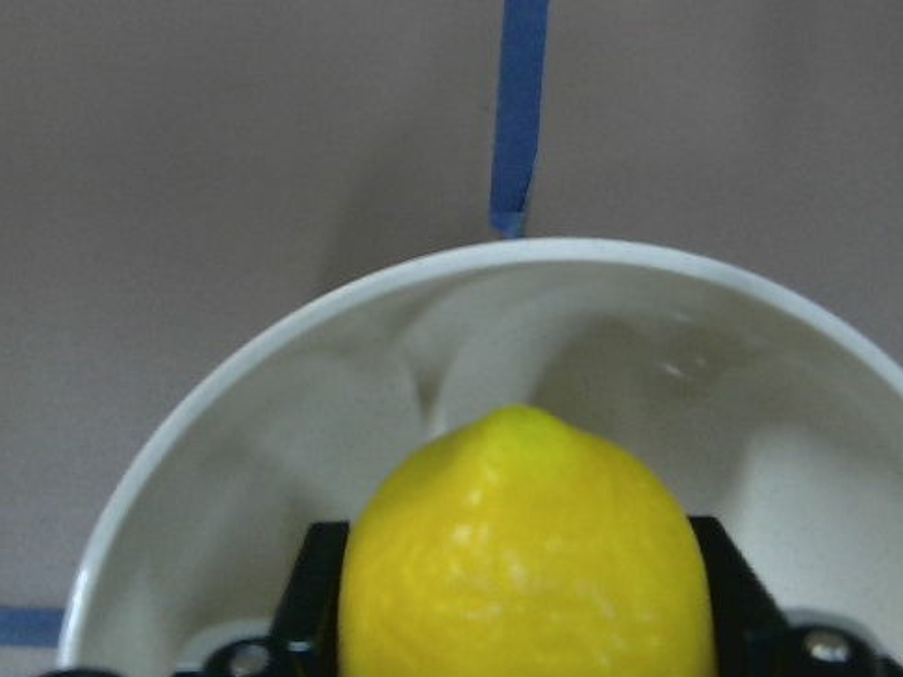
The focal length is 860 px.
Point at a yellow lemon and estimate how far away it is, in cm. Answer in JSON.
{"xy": [523, 562], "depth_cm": 12.0}
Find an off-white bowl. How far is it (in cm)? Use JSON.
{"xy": [783, 427], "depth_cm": 19.8}
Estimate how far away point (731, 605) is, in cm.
12.5
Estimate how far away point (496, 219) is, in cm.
19.8
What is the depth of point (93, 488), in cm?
20.3
